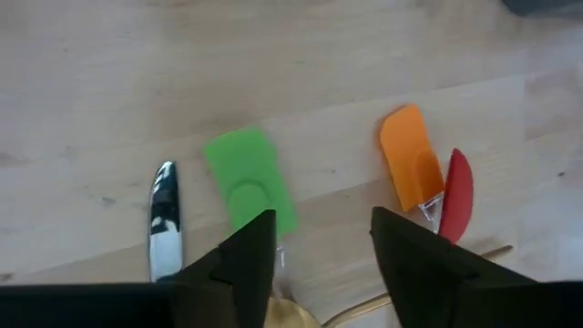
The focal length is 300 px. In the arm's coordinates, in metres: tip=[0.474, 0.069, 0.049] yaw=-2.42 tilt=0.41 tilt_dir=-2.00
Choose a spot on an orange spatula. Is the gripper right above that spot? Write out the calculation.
Orange spatula: at (410, 169)
Spot straight below the gripper: (281, 189)
Gap right in the picture: about 0.080 m
Gap up in the picture: about 0.004 m
Picture right, in the arm's axes = (cos(yaw), sin(yaw)) = (cos(-2.42), sin(-2.42)) = (-0.751, -0.661)
Picture up, in the arm's axes = (-sin(yaw), cos(yaw)) = (0.661, -0.751)
Move = gap right * picture right + gap up * picture up = 0.080 * (-0.751, -0.661) + 0.004 * (0.661, -0.751) = (-0.057, -0.056) m
Target = tip + move = (0.474, 0.069) + (-0.057, -0.056) = (0.417, 0.013) m
Length of the move = sqrt((-0.057)^2 + (-0.056)^2) = 0.080 m
Lined up (within 0.02 m)? 0.080 >= 0.02, so no
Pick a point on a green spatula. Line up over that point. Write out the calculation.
Green spatula: at (248, 179)
Spot straight below the gripper: (281, 189)
Gap right in the picture: about -0.017 m
Gap up in the picture: about 0.006 m
Picture right, in the arm's axes = (cos(yaw), sin(yaw)) = (cos(-2.42), sin(-2.42)) = (-0.751, -0.661)
Picture up, in the arm's axes = (-sin(yaw), cos(yaw)) = (0.661, -0.751)
Move = gap right * picture right + gap up * picture up = -0.017 * (-0.751, -0.661) + 0.006 * (0.661, -0.751) = (0.017, 0.007) m
Target = tip + move = (0.474, 0.069) + (0.017, 0.007) = (0.491, 0.076) m
Length of the move = sqrt(0.017^2 + 0.007^2) = 0.018 m
Already lined up (within 0.02 m)? 0.018 < 0.02, so yes
